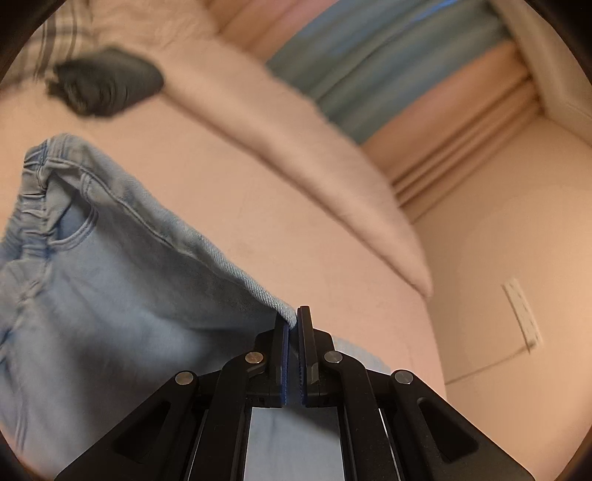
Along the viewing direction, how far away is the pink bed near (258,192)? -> About 437 millimeters.
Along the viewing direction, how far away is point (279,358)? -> About 78 millimeters.
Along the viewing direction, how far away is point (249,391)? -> About 64 millimeters.
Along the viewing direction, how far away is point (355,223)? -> About 649 millimeters.
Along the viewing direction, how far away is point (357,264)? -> About 559 millimeters.
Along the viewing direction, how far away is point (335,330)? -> About 360 millimeters.
